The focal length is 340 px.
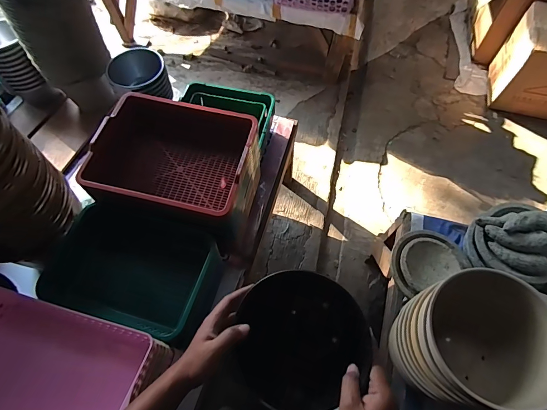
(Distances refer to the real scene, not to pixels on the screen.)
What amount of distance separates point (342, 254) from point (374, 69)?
1213mm

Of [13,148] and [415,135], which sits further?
[415,135]

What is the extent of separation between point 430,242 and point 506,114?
4.260ft

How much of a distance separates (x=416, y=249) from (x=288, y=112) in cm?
118.1

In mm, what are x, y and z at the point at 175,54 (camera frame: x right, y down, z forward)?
(-606, -934, 2087)

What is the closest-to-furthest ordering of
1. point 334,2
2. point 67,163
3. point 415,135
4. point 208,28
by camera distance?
point 67,163, point 334,2, point 415,135, point 208,28

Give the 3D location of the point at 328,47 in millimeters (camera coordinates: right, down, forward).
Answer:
(296, -844, 1799)

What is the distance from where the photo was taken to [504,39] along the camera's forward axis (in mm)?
1821

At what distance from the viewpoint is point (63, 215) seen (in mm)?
819

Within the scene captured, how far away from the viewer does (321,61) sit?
6.248 feet

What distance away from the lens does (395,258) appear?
0.98 meters

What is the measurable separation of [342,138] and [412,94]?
0.51 meters

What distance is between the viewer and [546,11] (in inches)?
62.75

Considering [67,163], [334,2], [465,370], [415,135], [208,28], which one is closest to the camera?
[465,370]

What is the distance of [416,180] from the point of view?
1.69m

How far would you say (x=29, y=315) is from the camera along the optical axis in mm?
683

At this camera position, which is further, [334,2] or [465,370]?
[334,2]

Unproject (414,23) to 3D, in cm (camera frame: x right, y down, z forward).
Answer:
(91.4, -117.9, 218.8)

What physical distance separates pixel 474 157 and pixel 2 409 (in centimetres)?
200.4

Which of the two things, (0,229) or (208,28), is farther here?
(208,28)

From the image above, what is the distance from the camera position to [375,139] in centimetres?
182.8

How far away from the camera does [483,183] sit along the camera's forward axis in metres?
1.66

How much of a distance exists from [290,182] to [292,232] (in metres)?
0.27
